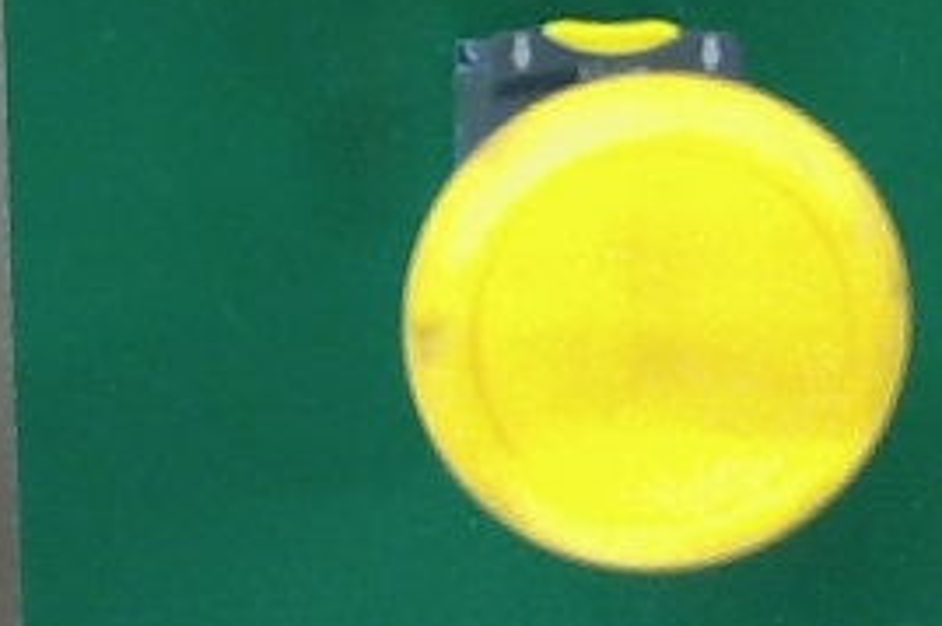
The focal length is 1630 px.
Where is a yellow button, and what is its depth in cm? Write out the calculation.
Location: (653, 323)
Edges: (404, 321), (908, 321)
Apparent size = 908 - 404 = 504 px
Physical size ≈ 4.7 cm
Distance from the camera = focal length * physical size / apparent size = 1630 * 4.7 / 504 = 15.2 cm
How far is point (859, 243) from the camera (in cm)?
15.0
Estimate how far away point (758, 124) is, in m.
0.149
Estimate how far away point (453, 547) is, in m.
0.202
